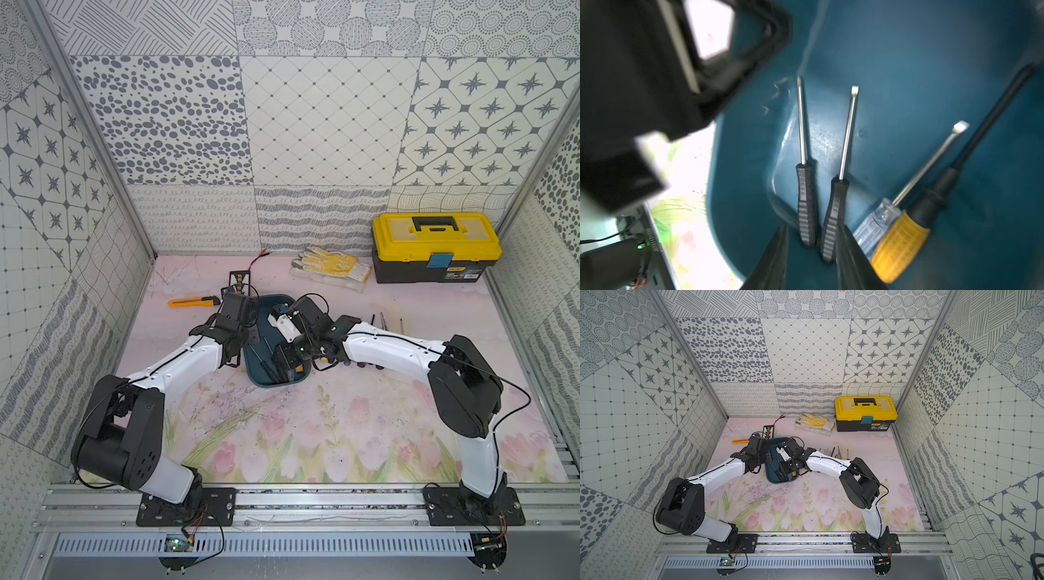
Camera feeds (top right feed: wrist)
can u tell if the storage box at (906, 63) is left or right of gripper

right

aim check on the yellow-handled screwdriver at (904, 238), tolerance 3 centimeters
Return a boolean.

false

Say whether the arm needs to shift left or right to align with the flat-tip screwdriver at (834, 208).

right

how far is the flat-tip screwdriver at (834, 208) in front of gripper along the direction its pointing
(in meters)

0.035 meters

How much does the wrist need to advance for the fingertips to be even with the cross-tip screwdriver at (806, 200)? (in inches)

1.7 inches

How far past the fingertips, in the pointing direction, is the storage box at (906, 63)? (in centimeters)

6.2 centimeters

